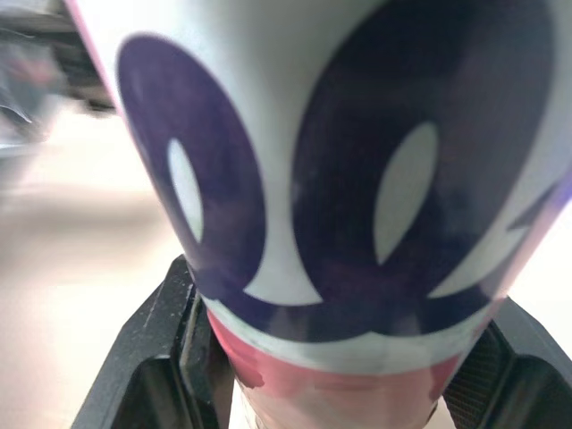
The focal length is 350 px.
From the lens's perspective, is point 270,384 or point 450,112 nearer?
point 450,112

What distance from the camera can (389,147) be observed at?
0.037 m

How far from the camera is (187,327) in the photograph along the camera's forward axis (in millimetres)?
62

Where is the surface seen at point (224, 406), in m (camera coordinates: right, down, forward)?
(-0.012, 0.036, 0.066)

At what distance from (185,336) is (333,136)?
1.75 inches

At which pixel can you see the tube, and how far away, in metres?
(358,161), 0.038 metres

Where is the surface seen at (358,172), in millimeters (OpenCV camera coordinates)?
(8, -5, 39)

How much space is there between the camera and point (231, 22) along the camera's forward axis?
3.3 centimetres

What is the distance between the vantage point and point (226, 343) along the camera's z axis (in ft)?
0.201

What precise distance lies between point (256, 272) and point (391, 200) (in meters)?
0.022

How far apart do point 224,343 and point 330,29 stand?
5.2 cm

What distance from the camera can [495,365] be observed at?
6.1cm

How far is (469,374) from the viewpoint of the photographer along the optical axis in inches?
2.57

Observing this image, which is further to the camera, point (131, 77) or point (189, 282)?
point (189, 282)

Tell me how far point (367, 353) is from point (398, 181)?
31 millimetres

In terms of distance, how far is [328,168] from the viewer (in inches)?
1.54

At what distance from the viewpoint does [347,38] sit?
0.105 ft
